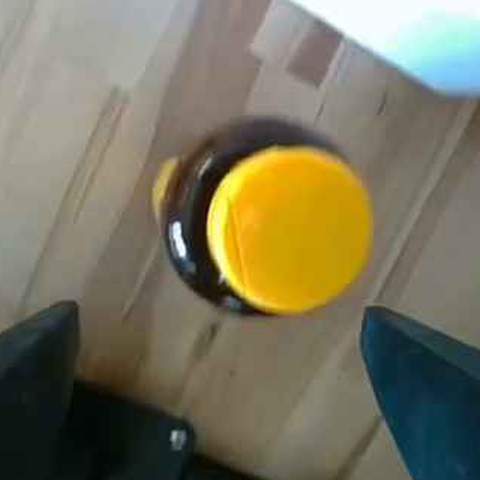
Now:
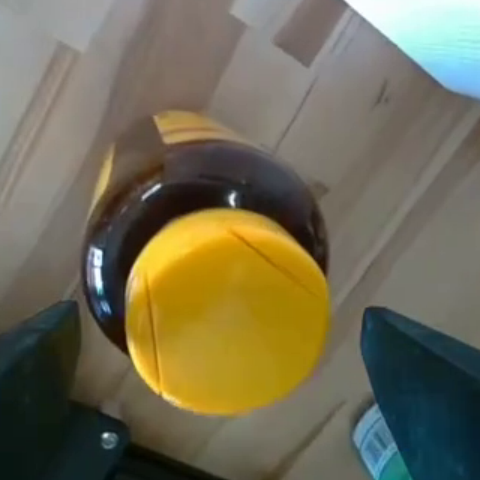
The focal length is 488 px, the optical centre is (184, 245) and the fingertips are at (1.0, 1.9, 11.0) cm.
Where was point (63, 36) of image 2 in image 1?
[116, 81]
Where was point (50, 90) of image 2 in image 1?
[106, 128]
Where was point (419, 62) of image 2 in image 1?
[409, 69]
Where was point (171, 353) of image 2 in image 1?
[252, 249]
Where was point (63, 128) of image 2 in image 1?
[118, 158]
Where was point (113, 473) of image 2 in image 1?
[183, 478]
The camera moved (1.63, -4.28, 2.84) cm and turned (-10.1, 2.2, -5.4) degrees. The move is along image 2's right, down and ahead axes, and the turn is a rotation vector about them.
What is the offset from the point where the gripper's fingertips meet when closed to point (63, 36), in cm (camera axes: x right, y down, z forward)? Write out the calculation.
Match in image 1: (116, 81)
Lens distortion: small
Without the rotation = (116, 81) rotated by (10.1, -2.2, 5.4) degrees = (112, -30)
Parallax in y = -30 − 36 = -66 px
Pixels from centre = -30 − 245 = -275 px
Depth = (focal length × move down − pixels from centre × move ahead) / parallax = (488 × (-4.28) − (-275) × 2.84) / (-66) = (-2088.64 − (-781)) / (-66) = -1307.64 / (-66) = 19.8 cm
Right of the camera ≈ -5.0 cm
Down from the camera ≈ -8.6 cm
Offset = (right, down, depth) − fingertips = (-5.0, -8.6, 19.8) − (1.0, 1.9, 11.0) = (-6.0, -10.5, 8.8) cm
Is that point where the fingertips would close? no
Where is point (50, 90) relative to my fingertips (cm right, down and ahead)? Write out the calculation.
Match in image 1: (106, 128)
Lens distortion: small
Without the rotation = (106, 128) rotated by (10.1, -2.2, 5.4) degrees = (98, 22)
Parallax in y = 22 − 90 = -68 px
Pixels from centre = 22 − 245 = -223 px
Depth = (focal length × move down − pixels from centre × move ahead) / parallax = (488 × (-4.28) − (-223) × 2.84) / (-68) = (-2088.64 − (-633.32)) / (-68) = -1455.32 / (-68) = 21.4 cm
Right of the camera = (x − centre x) × depth / focal length = (50 − 184) × 21.4 / 488 = -5.9 cm
Down from the camera = (y − centre y) × depth / focal length = (90 − 245) × 21.4 / 488 = -6.8 cm
Offset = (right, down, depth) − fingertips = (-5.9, -6.8, 21.4) − (1.0, 1.9, 11.0) = (-6.9, -8.7, 10.4) cm
Is that point where the fingertips would close? no
